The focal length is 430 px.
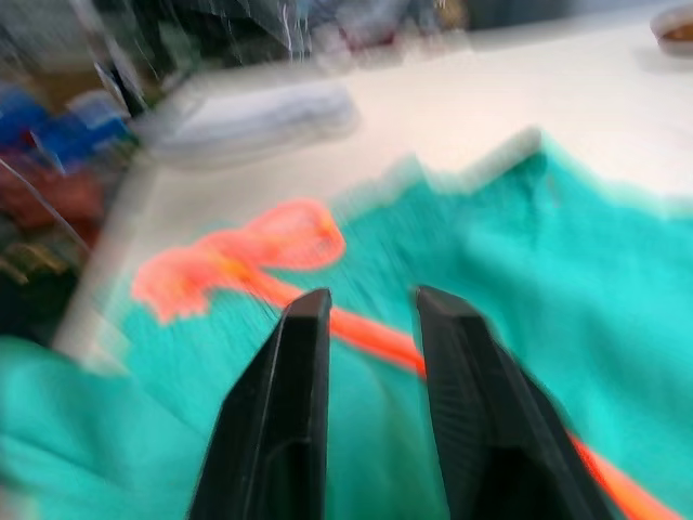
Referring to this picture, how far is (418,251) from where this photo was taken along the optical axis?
21.1cm

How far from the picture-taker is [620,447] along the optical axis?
0.122m

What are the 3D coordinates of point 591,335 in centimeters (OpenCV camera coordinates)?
(8.3, 2.7, 14.5)

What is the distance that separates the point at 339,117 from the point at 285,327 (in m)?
0.358

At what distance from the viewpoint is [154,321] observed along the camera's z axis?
20.2cm

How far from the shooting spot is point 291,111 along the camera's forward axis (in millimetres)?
443

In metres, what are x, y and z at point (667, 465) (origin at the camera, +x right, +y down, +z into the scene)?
(0.087, 0.057, 0.116)

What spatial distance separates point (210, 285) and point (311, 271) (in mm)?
52

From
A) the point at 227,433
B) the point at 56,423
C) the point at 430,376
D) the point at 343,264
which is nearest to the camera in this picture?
the point at 227,433

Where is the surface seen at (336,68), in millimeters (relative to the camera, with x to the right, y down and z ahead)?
(-20, -286, 650)

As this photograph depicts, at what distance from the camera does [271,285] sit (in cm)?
20.9

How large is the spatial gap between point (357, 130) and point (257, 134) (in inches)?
3.71

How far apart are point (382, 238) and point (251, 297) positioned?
0.241ft

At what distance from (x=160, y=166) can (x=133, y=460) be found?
316mm

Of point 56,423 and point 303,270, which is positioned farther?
point 303,270

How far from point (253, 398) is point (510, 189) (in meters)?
0.207

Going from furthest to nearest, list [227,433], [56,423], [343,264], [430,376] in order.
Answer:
[343,264]
[56,423]
[430,376]
[227,433]

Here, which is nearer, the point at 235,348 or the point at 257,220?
the point at 235,348

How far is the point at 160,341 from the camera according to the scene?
190 millimetres

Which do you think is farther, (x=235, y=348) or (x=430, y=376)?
(x=235, y=348)

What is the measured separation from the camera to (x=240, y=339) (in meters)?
0.183

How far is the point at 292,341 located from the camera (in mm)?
74

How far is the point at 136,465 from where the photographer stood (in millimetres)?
138
